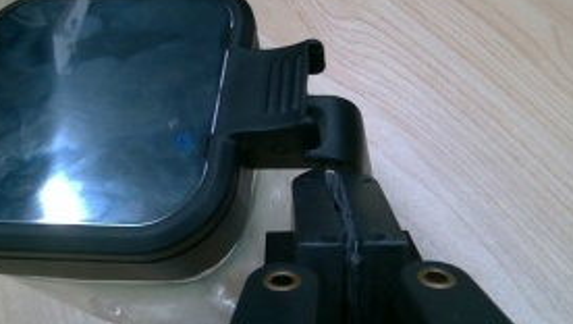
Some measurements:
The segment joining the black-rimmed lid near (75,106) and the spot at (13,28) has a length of 3.7 centimeters.
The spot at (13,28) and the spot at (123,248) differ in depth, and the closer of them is the spot at (123,248).
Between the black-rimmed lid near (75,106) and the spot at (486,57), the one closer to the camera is the black-rimmed lid near (75,106).
